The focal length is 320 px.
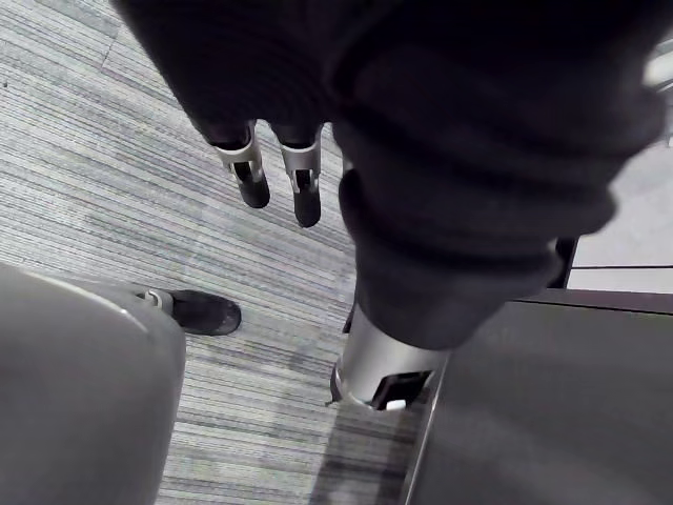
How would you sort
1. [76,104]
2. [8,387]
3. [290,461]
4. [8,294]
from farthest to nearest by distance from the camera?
[290,461] > [76,104] > [8,294] > [8,387]

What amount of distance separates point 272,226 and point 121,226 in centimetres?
22.8

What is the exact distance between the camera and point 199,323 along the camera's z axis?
507mm

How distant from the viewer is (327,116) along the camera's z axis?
0.284 ft

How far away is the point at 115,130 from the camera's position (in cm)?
47.8

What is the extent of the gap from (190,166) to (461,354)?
49.5 cm

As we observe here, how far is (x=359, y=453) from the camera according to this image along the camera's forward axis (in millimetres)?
645

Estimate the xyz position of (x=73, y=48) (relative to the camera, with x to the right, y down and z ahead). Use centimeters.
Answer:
(-39.6, -31.1, 45.5)

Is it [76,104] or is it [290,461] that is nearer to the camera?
[76,104]

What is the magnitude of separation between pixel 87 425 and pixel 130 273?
434 mm

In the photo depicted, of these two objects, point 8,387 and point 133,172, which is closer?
point 8,387

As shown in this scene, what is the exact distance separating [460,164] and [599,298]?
0.315 m

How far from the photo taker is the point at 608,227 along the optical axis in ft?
2.409

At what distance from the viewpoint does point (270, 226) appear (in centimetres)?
56.4

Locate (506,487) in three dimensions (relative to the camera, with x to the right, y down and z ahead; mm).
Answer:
(152, 212, 298)

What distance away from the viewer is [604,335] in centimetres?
26.7

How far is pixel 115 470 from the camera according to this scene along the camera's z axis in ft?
0.439

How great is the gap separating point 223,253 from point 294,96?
50.1 centimetres

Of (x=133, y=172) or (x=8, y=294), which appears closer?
(x=8, y=294)

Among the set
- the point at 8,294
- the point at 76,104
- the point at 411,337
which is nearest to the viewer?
the point at 411,337

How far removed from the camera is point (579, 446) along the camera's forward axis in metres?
0.256

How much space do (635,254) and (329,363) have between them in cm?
68.1

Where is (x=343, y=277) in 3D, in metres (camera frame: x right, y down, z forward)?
(-0.004, 0.029, 0.617)
